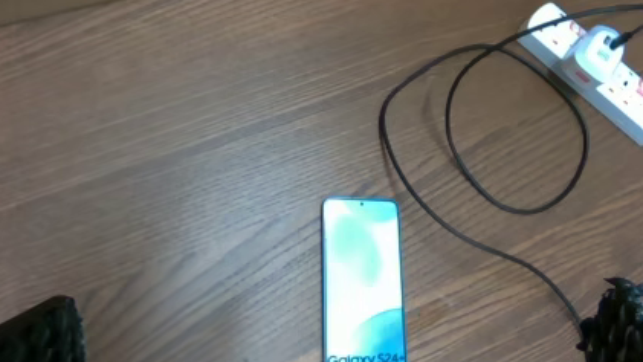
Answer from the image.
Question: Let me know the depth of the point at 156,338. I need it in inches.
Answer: Roughly 16.6 inches.

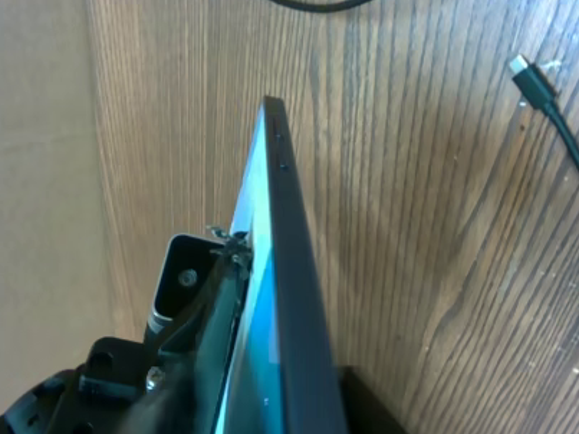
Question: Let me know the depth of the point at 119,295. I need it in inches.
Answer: Roughly 22.4 inches.

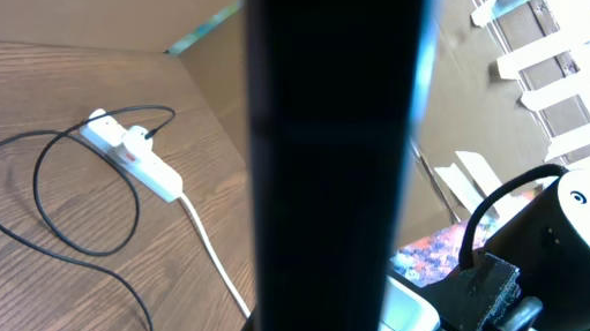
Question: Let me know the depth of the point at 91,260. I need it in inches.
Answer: Roughly 19.8 inches.

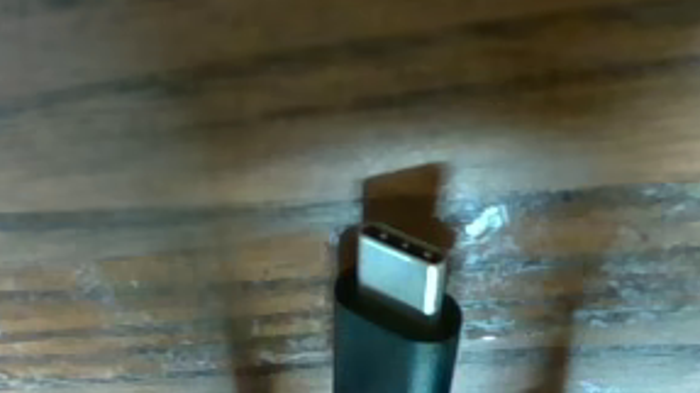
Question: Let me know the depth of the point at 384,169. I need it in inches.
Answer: Roughly 2.6 inches.

